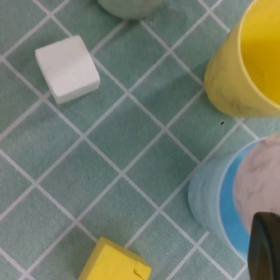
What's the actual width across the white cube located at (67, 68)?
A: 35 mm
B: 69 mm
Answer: A
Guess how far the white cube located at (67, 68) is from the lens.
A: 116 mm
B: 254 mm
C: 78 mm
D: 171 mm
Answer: B
